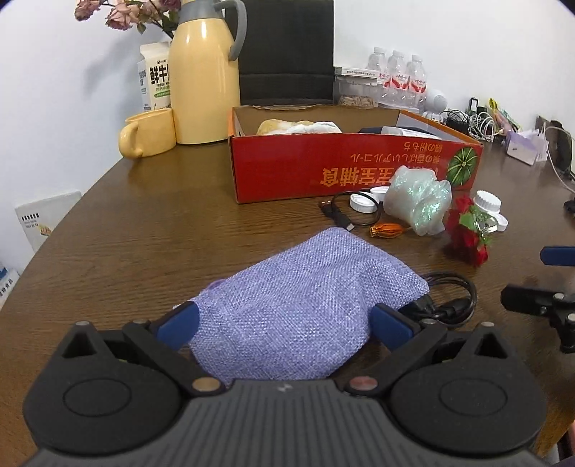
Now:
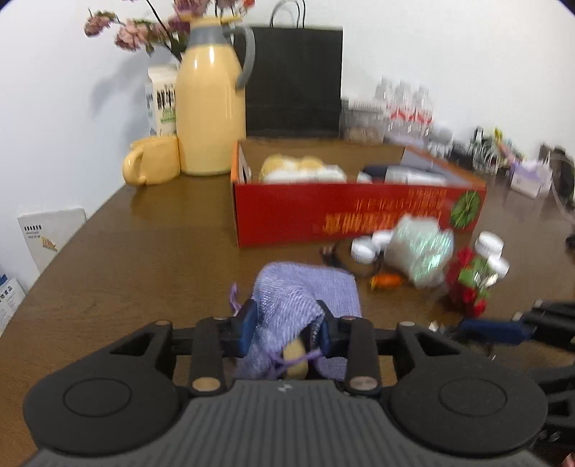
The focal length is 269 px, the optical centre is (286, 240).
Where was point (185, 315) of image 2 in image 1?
[185, 268]
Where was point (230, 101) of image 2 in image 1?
[224, 72]
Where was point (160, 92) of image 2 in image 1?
[153, 68]
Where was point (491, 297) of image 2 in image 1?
[492, 247]
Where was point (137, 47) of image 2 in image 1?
[128, 26]
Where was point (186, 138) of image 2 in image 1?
[180, 109]
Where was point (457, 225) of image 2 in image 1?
[455, 181]
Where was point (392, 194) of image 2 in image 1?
[388, 147]
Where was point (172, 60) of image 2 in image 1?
[164, 37]
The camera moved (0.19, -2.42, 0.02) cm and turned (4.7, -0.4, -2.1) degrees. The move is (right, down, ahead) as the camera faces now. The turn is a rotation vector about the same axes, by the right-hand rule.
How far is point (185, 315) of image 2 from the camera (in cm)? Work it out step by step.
Match in image 1: (185, 268)
Lens distortion: too large to triangulate
Depth by eye ~ 19.4 cm
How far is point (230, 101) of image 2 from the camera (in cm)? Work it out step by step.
Match in image 1: (224, 72)
Lens distortion: too large to triangulate
Depth by eye ~ 43.0 cm
